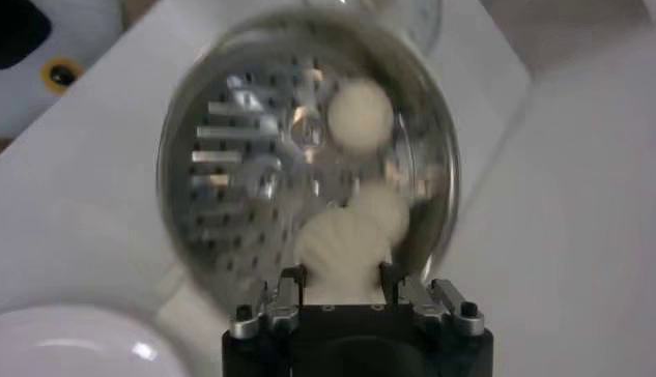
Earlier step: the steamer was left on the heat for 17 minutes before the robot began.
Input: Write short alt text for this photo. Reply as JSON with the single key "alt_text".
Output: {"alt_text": "Blurry wrist-camera view of a black gripper over a round metal steamer with holes, with pale rounded items and a white plate nearby"}
Input: Please report the distance between the lens and pixel (313, 86). In centimetres, please. Tell me briefly.
Output: Pixel (313, 86) sits about 37.1 cm away.
Input: Is pixel (501, 13) nearer to the camera than the held baozi @ (337, 241), or the other way round? Tell me briefly.
Output: Going with the held baozi @ (337, 241).
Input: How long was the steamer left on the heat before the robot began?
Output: It was left on the heat for 17 minutes.
Input: Guess how far pixel (297, 151) is from the lens. In centimetres, please. Tell me briefly.
Output: 36.2 cm.
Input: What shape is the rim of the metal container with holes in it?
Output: Round
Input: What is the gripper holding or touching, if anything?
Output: A white, pleated bun
